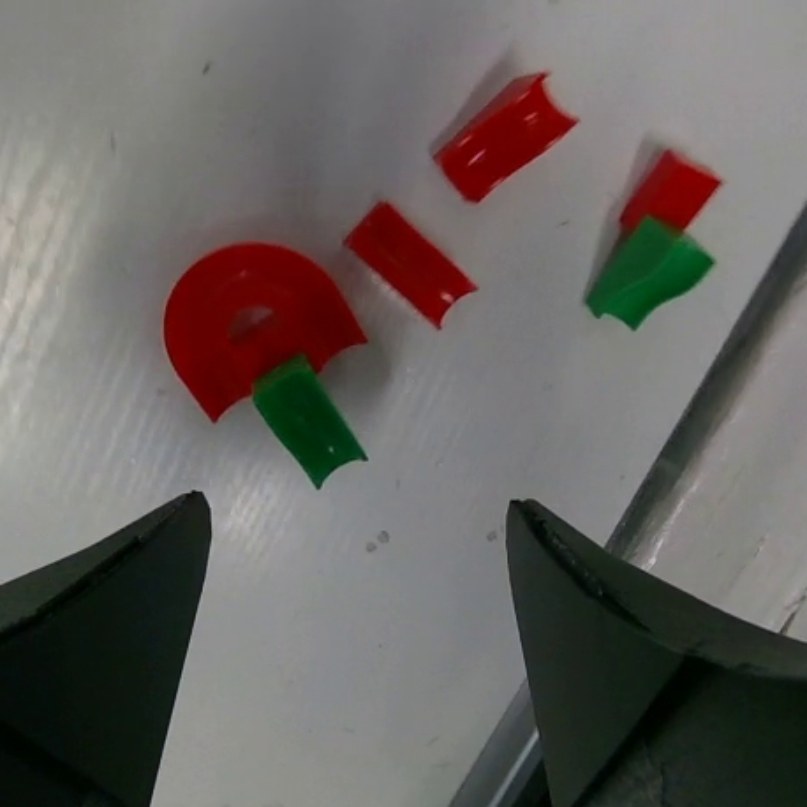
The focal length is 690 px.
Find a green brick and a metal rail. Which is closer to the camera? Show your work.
Green brick: at (307, 420), depth: about 16.9 cm
Metal rail: at (739, 379), depth: about 23.9 cm
Compare the depths: 16.9 < 23.9
Closer: green brick
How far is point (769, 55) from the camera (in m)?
0.201
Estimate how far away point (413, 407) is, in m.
0.212
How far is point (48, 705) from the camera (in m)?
0.080
